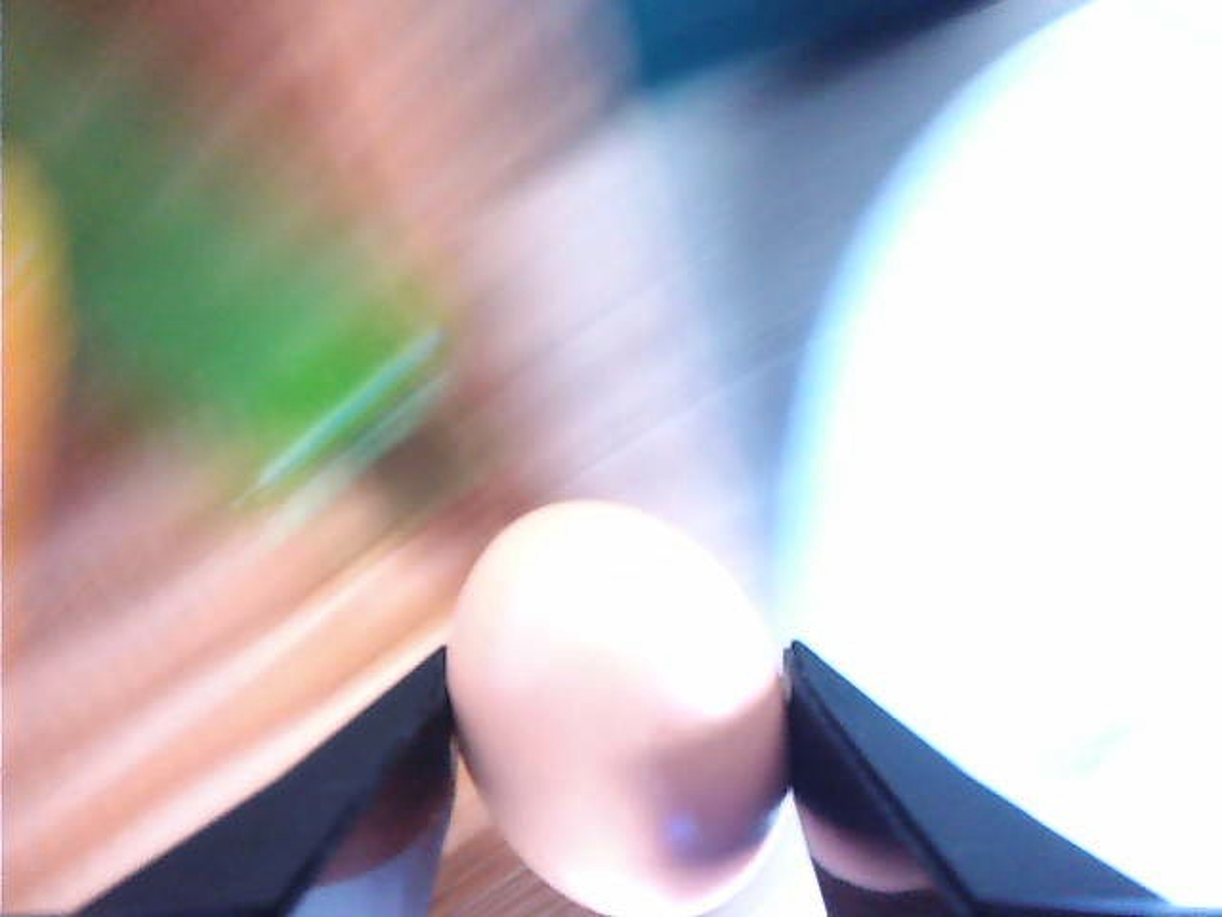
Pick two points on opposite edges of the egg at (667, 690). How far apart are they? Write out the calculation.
True size ≈ 3.7 cm
Endpoints: (467, 746), (776, 660)
Apparent size = √((776 − 467)² + (746 − 660)²) = 321 px
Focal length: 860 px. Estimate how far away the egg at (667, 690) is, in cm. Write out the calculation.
Distance = focal length × true size / apparent size = 860 × 3.7 / 321 = 9.9 cm
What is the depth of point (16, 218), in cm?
16.5
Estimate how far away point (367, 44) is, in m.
0.192
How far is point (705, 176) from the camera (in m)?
0.237
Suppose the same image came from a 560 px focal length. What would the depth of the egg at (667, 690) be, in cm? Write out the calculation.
Distance = focal length × true size / apparent size = 560 × 3.7 / 321 = 6.5 cm
